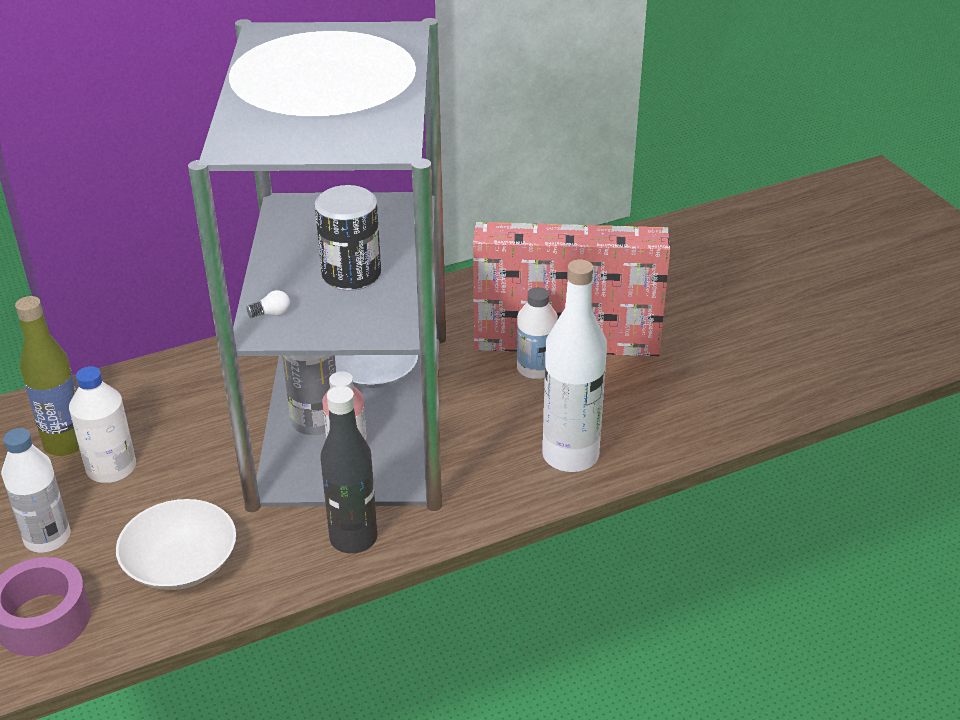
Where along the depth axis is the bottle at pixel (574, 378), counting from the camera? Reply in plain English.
Its depth is about 1.62 m.

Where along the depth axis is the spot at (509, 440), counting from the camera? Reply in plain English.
Its depth is about 1.77 m.

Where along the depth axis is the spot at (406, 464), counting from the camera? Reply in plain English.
Its depth is about 1.73 m.

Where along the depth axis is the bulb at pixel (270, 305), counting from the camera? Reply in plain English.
Its depth is about 1.55 m.

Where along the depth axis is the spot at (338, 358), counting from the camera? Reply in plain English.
Its depth is about 1.87 m.

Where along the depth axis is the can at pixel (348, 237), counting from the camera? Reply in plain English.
Its depth is about 1.55 m.

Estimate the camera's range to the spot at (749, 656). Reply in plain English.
Somewhere near 2.30 m.

